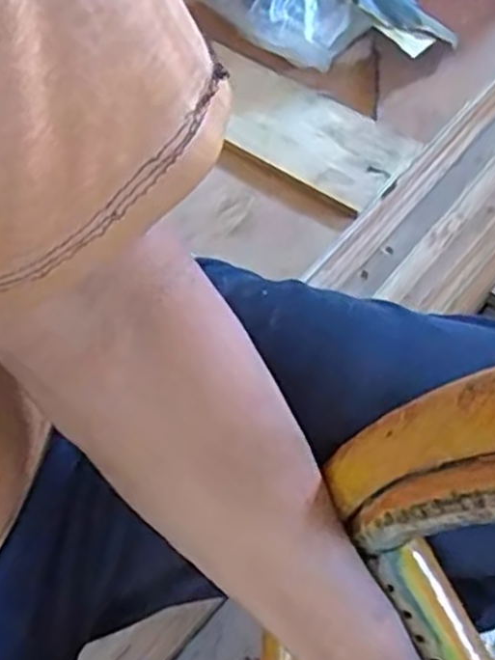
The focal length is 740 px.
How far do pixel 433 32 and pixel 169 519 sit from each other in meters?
0.53

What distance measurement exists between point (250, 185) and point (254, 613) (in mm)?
390

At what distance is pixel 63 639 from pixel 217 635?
35.7cm

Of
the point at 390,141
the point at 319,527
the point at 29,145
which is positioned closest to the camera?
the point at 29,145

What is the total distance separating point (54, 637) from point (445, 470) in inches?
9.46

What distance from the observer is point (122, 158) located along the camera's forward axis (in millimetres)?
241

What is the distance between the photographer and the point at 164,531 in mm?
318

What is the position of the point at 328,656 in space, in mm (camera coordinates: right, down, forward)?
(36, 142, 318)

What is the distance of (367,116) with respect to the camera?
64.1 centimetres

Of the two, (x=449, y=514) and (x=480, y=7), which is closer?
(x=449, y=514)

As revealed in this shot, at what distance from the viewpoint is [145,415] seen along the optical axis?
0.28 metres

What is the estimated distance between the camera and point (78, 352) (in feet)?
0.91

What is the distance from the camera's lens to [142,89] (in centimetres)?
23.7

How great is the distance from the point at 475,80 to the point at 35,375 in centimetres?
53.6

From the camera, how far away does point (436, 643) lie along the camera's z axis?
327mm

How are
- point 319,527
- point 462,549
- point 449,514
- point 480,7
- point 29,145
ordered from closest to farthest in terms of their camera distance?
1. point 29,145
2. point 449,514
3. point 319,527
4. point 462,549
5. point 480,7

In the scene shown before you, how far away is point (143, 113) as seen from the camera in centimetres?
24.0

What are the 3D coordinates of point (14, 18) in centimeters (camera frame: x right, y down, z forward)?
(-6.0, -8.1, 20.1)

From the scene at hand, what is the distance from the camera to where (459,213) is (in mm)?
704

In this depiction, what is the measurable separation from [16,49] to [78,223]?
0.06 m

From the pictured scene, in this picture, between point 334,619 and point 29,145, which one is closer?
point 29,145

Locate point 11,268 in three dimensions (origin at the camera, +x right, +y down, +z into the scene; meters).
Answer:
(-0.074, -0.019, 0.245)

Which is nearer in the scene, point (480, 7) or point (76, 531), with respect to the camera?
point (76, 531)
